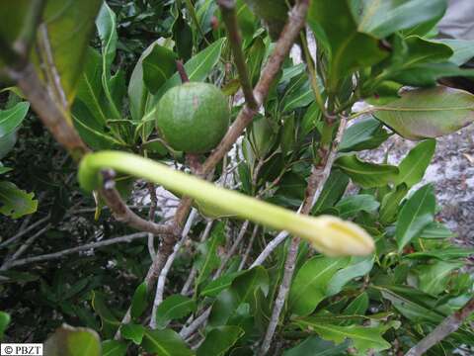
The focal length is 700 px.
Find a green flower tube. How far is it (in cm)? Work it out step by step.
Position in the image: (232, 202)
Edges: (84, 157), (371, 246)
Apparent size = √((371 − 84)² + (246 − 157)²) = 300 px
True size ≈ 10.2 cm
Depth = focal length × true size ÷ apparent size = 700 × 10.2 ÷ 300 = 23.8 cm
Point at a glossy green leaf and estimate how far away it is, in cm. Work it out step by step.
Position in the image: (139, 86)
Edges: (133, 120), (155, 41)
Apparent size = √((155 − 133)² + (120 − 41)²) = 82 px
True size ≈ 5.4 cm
Depth = focal length × true size ÷ apparent size = 700 × 5.4 ÷ 82 = 46.1 cm
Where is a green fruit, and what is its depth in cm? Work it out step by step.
Position in the image: (193, 117)
Edges: (156, 126), (228, 109)
Apparent size = √((228 − 156)² + (126 − 109)²) = 74 px
True size ≈ 3.7 cm
Depth = focal length × true size ÷ apparent size = 700 × 3.7 ÷ 74 = 35.0 cm
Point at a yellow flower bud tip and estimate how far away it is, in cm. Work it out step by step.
Position in the image: (340, 237)
Edges: (313, 230), (374, 247)
Apparent size = √((374 − 313)² + (247 − 230)²) = 63 px
True size ≈ 2.2 cm
Depth = focal length × true size ÷ apparent size = 700 × 2.2 ÷ 63 = 24.4 cm
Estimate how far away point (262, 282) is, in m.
0.466
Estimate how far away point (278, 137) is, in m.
0.515
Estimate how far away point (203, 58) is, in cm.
44.3
